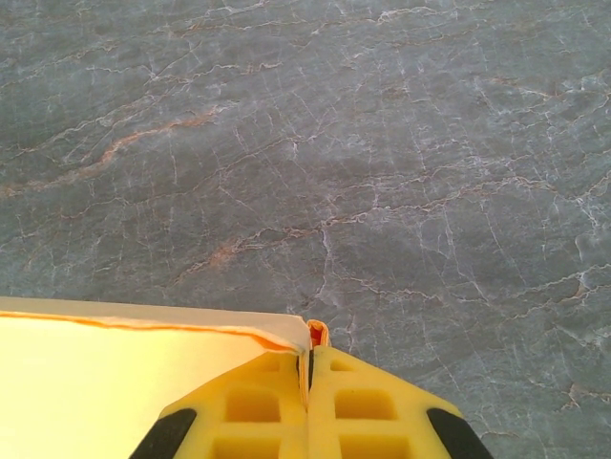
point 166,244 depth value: 8.9 inches.
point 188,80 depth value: 10.6 inches.
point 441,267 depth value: 8.1 inches.
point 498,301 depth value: 7.7 inches.
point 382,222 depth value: 8.5 inches.
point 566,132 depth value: 8.9 inches.
